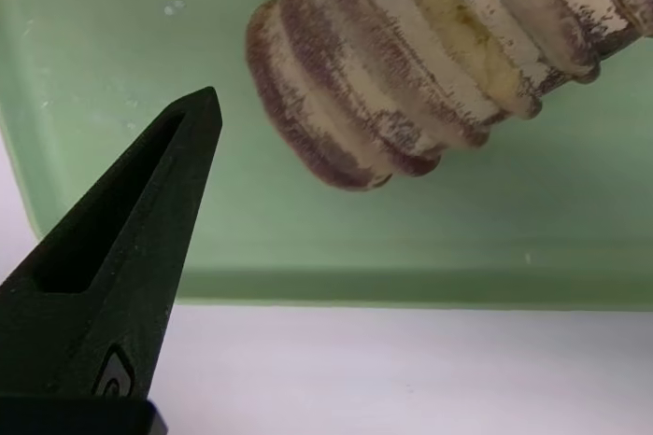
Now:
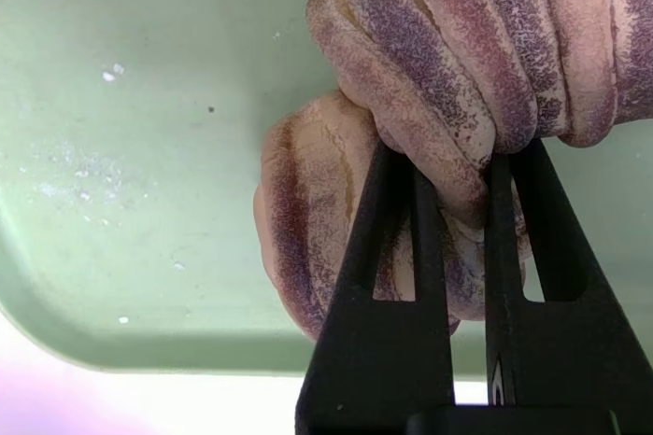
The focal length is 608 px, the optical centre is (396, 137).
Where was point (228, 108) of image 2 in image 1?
hidden
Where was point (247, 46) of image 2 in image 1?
out of view
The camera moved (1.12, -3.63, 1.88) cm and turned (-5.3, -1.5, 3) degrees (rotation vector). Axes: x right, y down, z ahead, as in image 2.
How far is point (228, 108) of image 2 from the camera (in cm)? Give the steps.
Same point in image 1: hidden, so can't triangulate
Depth ≈ 16.4 cm
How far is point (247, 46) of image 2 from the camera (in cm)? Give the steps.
Same point in image 1: out of view, so can't triangulate
Depth ≈ 15.5 cm
